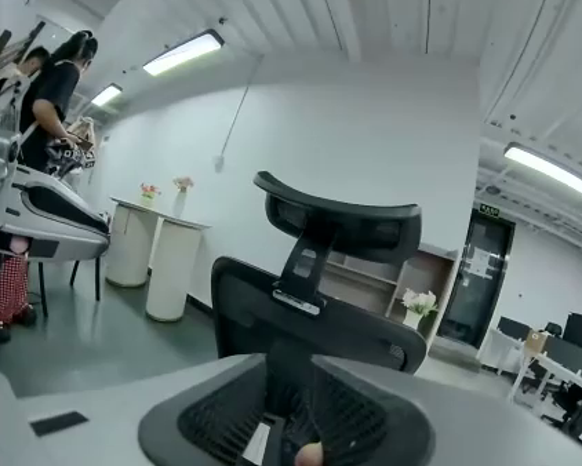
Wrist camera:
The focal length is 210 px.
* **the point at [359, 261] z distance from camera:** 116 centimetres
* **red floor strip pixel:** not found
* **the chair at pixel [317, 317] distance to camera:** 35 centimetres
